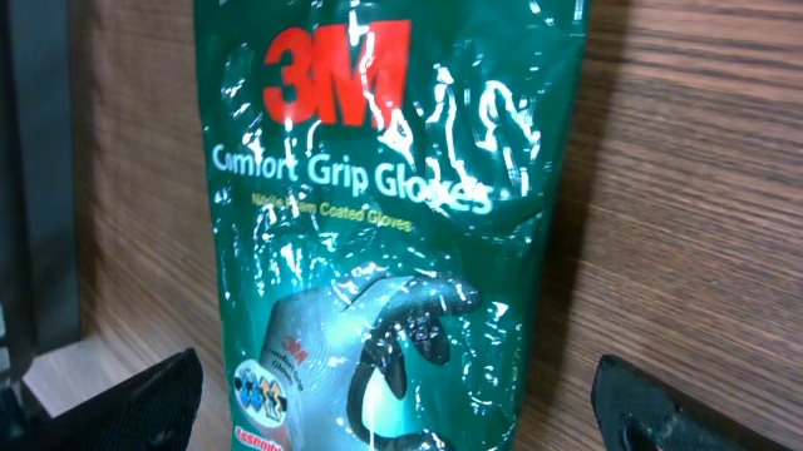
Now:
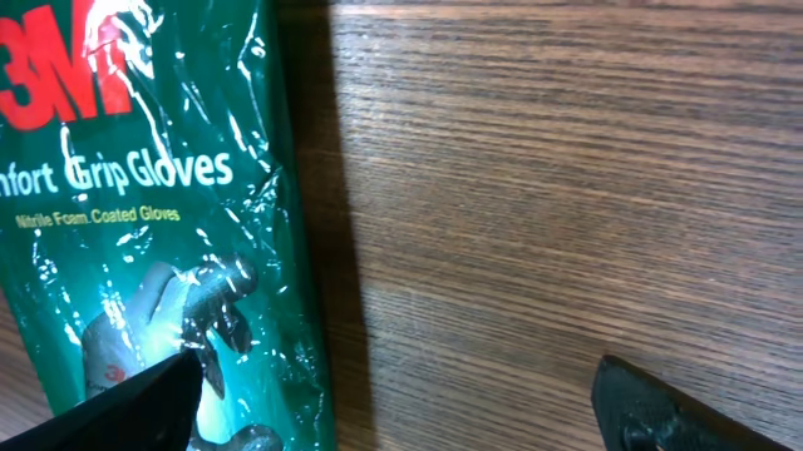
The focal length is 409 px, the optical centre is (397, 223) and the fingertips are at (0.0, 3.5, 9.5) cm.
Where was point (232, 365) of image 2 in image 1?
[418, 371]
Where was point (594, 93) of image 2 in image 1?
out of view
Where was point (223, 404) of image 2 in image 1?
[400, 403]
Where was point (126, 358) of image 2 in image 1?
[307, 335]
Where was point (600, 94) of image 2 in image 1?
out of view
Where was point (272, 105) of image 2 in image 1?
[554, 156]
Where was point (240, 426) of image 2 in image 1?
[412, 429]
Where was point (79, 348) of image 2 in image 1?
[268, 314]
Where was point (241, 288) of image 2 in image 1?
[453, 307]
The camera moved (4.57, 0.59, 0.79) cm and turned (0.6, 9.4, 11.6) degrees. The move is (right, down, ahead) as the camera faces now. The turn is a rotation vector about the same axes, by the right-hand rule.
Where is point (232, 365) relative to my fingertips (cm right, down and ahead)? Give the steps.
Same point in image 1: (418, 371)
Lens distortion: small
Without the rotation = (418, 371) rotated by (-0.6, -9.4, -11.6) degrees = (381, 375)
Parallax in x = 381 − 232 = 149 px
Pixels from centre = 381 − 397 = -16 px
Depth = (focal length × move right − pixels from centre × move ahead) ÷ parallax = (409 × 4.57 − (-16) × 0.79) ÷ 149 = (1869.13 − (-12.64)) ÷ 149 = 1881.77 ÷ 149 = 12.6 cm
Right of the camera = (x − centre x) × depth ÷ focal length = (232 − 397) × 12.6 ÷ 409 = -5.1 cm
Down from the camera = (y − centre y) × depth ÷ focal length = (365 − 223) × 12.6 ÷ 409 = 4.4 cm
From the fingertips = (right, down, depth) − fingertips = (-5.1, 4.4, 12.6) − (0.0, 3.5, 9.5) = (-5.1, 0.9, 3.1) cm
Between the fingers? no
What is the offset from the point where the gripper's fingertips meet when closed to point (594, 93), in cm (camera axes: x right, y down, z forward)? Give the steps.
Same point in image 1: out of view, so can't triangulate
Estimated depth ≈ 8.6 cm
Right of the camera = (x − centre x) × depth ÷ focal length = (594 − 397) × 8.6 ÷ 409 = 4.1 cm
Down from the camera = (y − centre y) × depth ÷ focal length = (93 − 223) × 8.6 ÷ 409 = -2.7 cm
From the fingertips = (right, down, depth) − fingertips = (4.1, -2.7, 8.6) − (0.0, 3.5, 9.5) = (4.1, -6.2, -0.9) cm
Between the fingers? no
